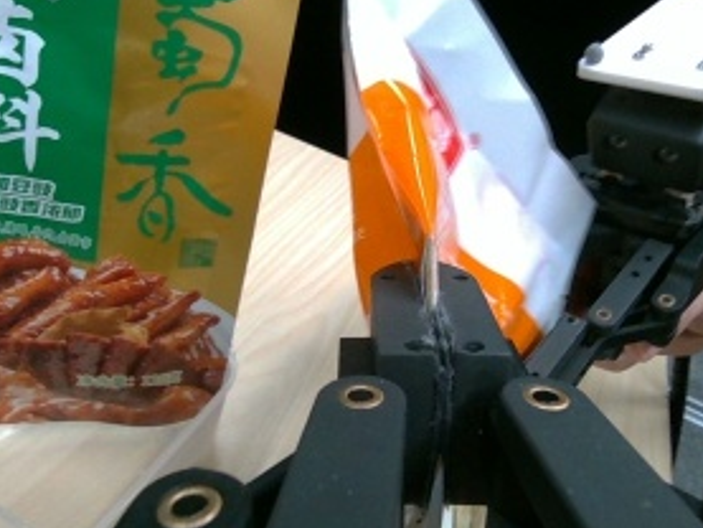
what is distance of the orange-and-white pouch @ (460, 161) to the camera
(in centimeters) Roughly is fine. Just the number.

15

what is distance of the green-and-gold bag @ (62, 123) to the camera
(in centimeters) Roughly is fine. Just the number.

18

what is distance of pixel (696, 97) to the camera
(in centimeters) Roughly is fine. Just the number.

18

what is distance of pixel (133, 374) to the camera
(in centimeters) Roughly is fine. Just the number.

24

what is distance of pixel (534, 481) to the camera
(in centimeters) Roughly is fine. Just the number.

6

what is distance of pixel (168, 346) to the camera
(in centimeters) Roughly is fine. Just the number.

24

